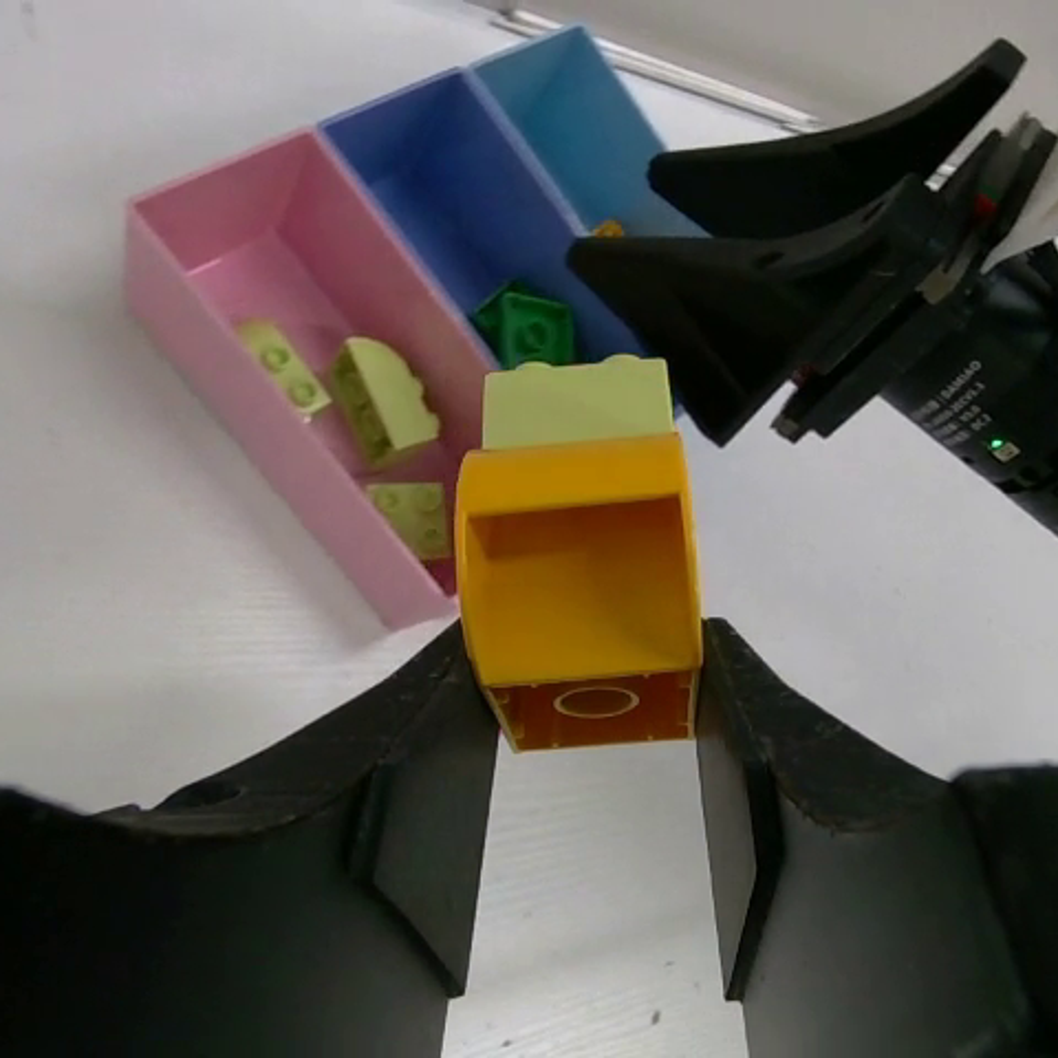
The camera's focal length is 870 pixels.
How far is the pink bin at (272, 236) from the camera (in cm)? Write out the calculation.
Actual span ≈ 9.5 cm
Edges: (244, 444), (440, 291)
Span in the image = √((440 − 244)² + (444 − 291)²) = 249 px
Depth = focal length × actual span ÷ span in the image = 870 × 9.5 ÷ 249 = 33.2 cm
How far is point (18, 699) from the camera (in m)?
0.284
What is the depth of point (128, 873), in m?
0.045
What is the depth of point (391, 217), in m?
0.389
